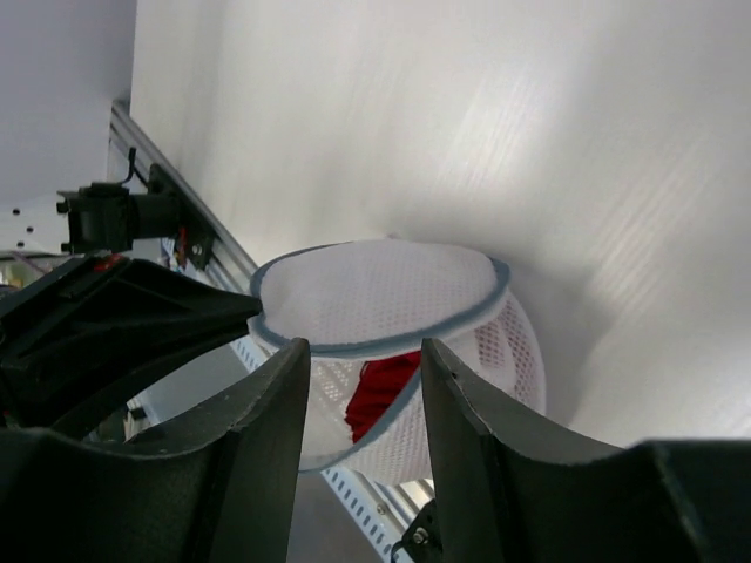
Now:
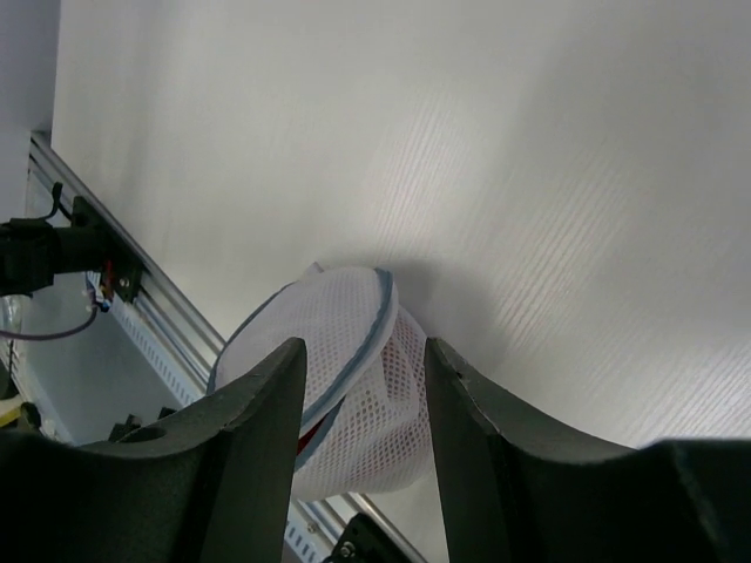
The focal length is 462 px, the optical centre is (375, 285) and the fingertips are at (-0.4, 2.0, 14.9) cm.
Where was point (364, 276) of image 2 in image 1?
[458, 256]
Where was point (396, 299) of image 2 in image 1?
[508, 287]
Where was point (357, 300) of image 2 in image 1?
[446, 278]
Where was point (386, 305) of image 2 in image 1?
[497, 292]
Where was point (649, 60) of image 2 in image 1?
out of view
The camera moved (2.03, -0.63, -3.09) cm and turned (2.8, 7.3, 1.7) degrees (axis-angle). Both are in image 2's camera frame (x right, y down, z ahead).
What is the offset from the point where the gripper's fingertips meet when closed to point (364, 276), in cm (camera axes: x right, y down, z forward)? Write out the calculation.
Match in image 1: (458, 256)
Lens distortion: small
Without the rotation = (458, 256) rotated by (-2.8, -7.3, -1.7) degrees = (398, 277)
Parallax in x = 398 - 364 = 34 px
Pixels from centre = 398 - 375 = 23 px
Depth = (focal length * move right - pixels from centre * move ahead) / parallax = (462 * 2.03 - 23 * (-3.09)) / 34 = (937.86 - (-71.07)) / 34 = 1008.93 / 34 = 29.7 cm
Right of the camera = (x - centre x) * depth / focal length = (364 - 375) * 29.7 / 462 = -0.7 cm
Down from the camera = (y - centre y) * depth / focal length = (276 - 285) * 29.7 / 462 = -0.6 cm
From the fingertips = (right, down, depth) - fingertips = (-0.7, -0.6, 29.7) - (-0.4, 2.0, 14.9) = (-0.3, -2.6, 14.8) cm
Between the fingers? no
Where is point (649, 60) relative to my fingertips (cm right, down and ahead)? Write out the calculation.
Match in image 1: out of view, so can't triangulate
Depth: about 23.3 cm
Right of the camera: about 14.1 cm
Down from the camera: about -11.6 cm
From the fingertips = (right, down, depth) - fingertips = (14.1, -11.6, 23.3) - (-0.4, 2.0, 14.9) = (14.5, -13.6, 8.4) cm
Between the fingers? no
